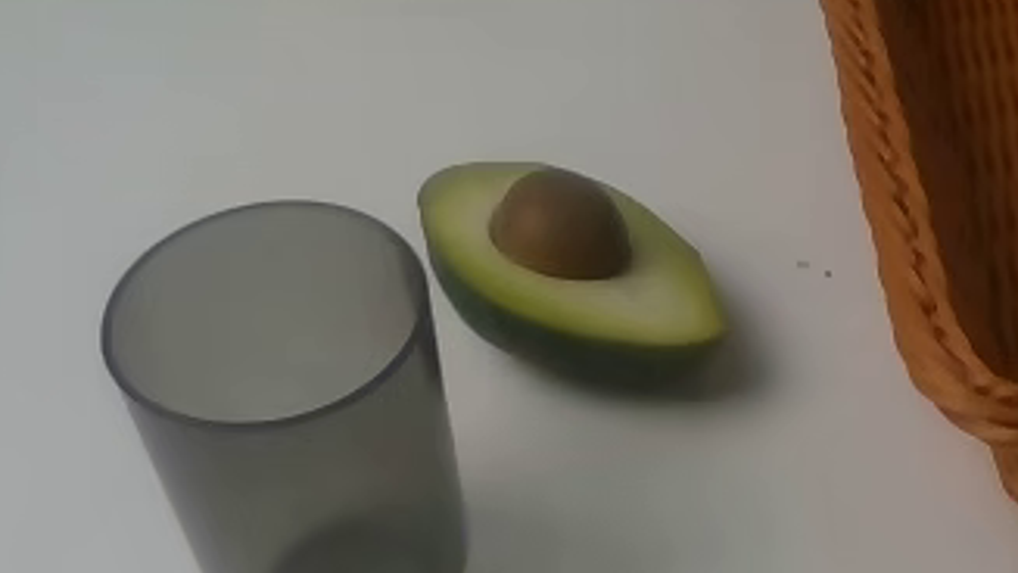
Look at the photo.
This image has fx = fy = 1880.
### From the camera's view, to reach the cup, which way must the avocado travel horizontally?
left

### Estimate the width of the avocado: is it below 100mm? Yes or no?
Yes

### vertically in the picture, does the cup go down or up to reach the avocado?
up

